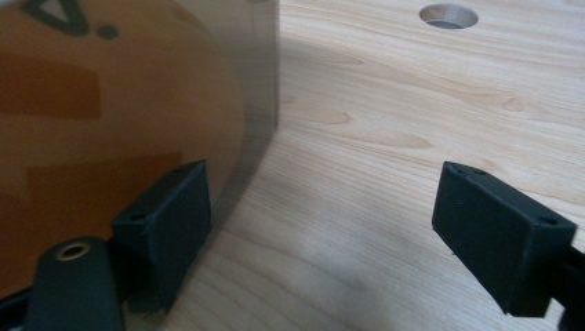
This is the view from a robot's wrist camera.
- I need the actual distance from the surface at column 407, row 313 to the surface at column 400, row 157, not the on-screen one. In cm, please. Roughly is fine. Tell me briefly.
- It's about 8cm.
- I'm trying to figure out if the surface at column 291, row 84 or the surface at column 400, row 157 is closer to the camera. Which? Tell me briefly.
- The surface at column 400, row 157 is nearer.
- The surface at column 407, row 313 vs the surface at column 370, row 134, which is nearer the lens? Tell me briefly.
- The surface at column 407, row 313.
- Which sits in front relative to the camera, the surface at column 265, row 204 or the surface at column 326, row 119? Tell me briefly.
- The nearer one is the surface at column 265, row 204.
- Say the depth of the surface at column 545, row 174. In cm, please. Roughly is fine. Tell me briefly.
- 16cm.
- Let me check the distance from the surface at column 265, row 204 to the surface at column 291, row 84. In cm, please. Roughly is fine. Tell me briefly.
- Straight line: 10cm.
